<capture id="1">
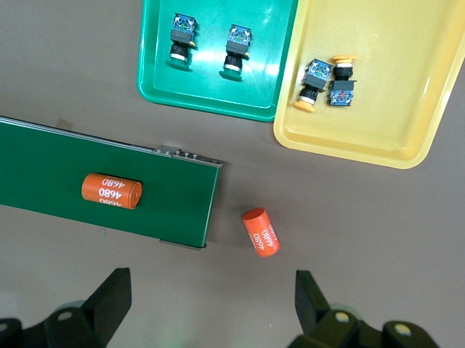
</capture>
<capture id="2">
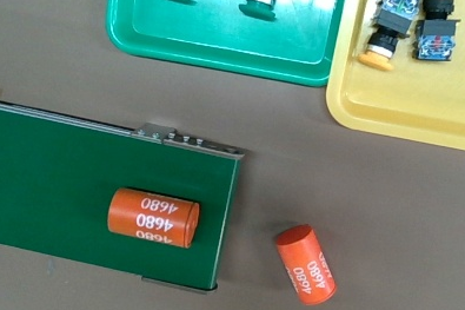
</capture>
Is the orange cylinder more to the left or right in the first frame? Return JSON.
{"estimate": "left"}
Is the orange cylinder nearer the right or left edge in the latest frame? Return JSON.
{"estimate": "left"}
